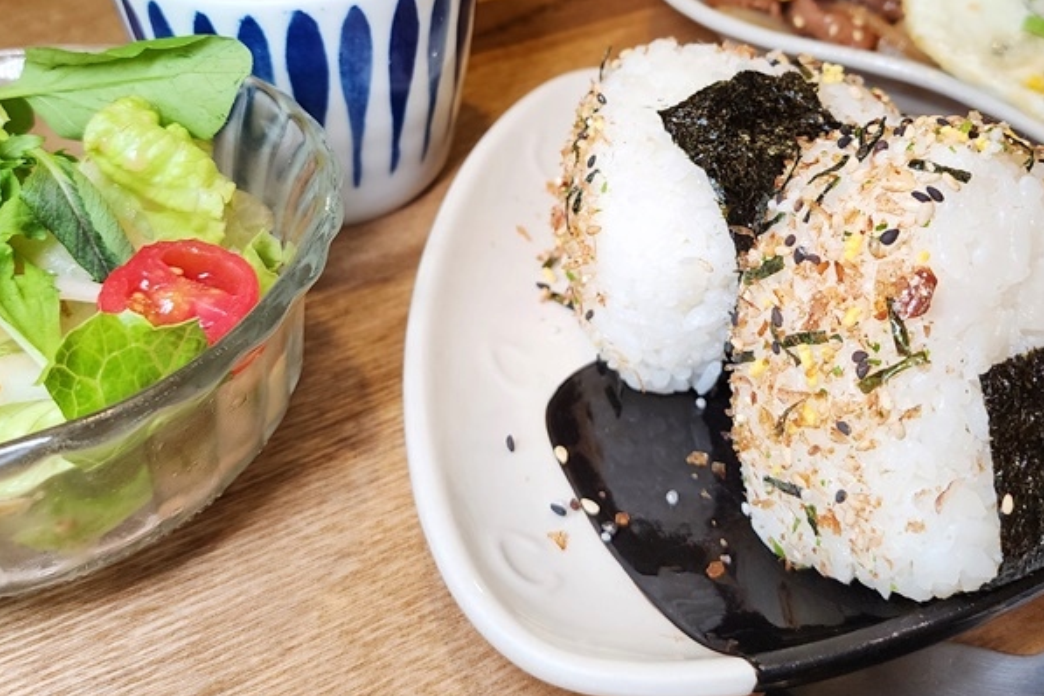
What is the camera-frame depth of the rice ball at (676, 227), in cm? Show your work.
Opposite edges: (838, 71), (629, 386)
Real size across the line of sight ~ 7.6 cm
Apparent size = sqrt((838 - 629)**2 + (386 - 71)**2) = 378 px
Focal length ~ 1250 px
Depth = focal length * real size / apparent size = 1250 * 7.6 / 378 = 25.1 cm
